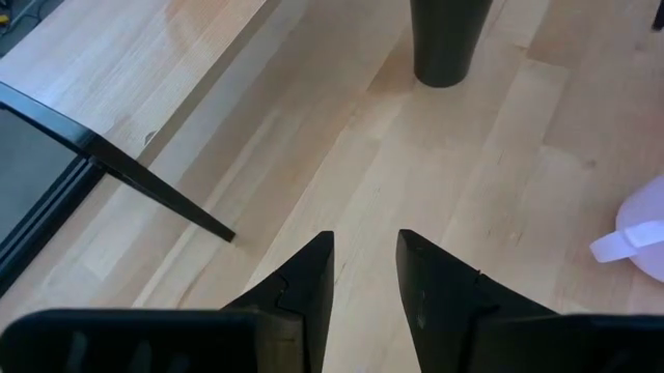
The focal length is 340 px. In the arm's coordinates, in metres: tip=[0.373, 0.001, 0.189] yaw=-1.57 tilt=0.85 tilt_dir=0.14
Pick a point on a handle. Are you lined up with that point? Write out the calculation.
Handle: pixel (618, 245)
Where the gripper would land, going straight down: (384, 321)
Error right in the picture ≈ 0.160 m
Error up in the picture ≈ 0.037 m
Picture right, in the arm's axes = (cos(yaw), sin(yaw)) = (cos(-1.57), sin(-1.57)) = (0.001, -1.000)
Picture up, in the arm's axes = (-sin(yaw), cos(yaw)) = (1.000, 0.001)
Move = error right × picture right + error up × picture up = 0.160 × (0.001, -1.000) + 0.037 × (1.000, 0.001) = (0.037, -0.160) m
New position = tip + move = (0.373, 0.001) + (0.037, -0.160) = (0.410, -0.159) m
Distance to move = √(0.037² + (-0.160)²) = 0.164 m
Lined up (within 0.02 m)? 0.164 ≥ 0.02, so no
